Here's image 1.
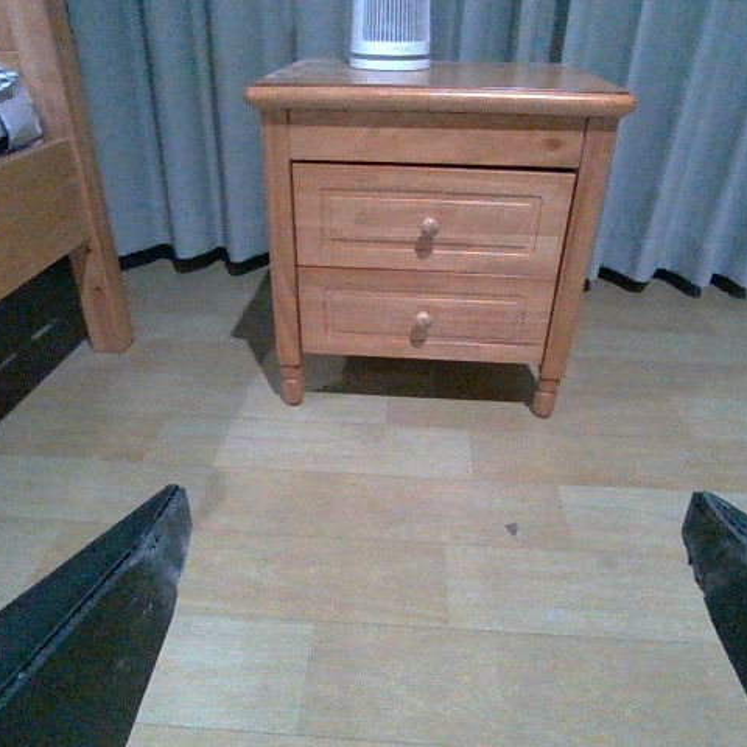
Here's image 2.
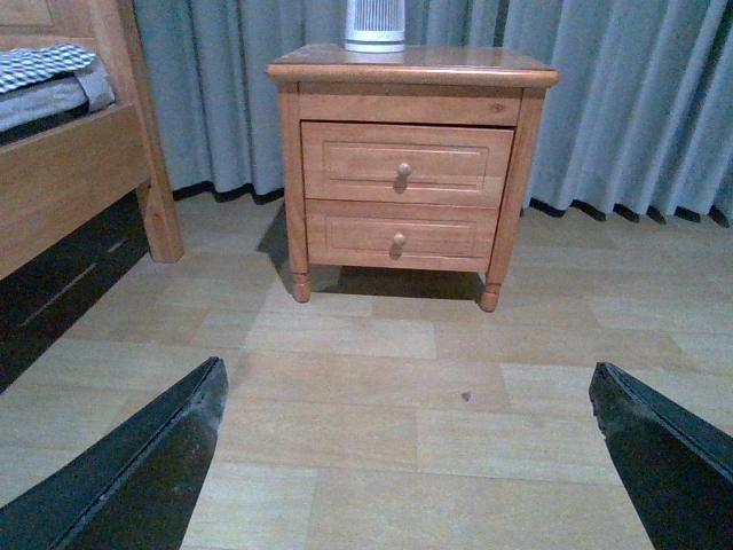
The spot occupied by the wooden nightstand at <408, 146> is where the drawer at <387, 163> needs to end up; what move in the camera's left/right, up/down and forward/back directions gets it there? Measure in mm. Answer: Right: 35 millimetres / up: 26 millimetres / back: 16 millimetres.
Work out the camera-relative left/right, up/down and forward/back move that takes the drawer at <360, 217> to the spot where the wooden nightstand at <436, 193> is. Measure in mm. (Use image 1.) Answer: Right: 99 millimetres / up: 25 millimetres / back: 18 millimetres.
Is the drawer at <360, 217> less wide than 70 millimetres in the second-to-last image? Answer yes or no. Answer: No.
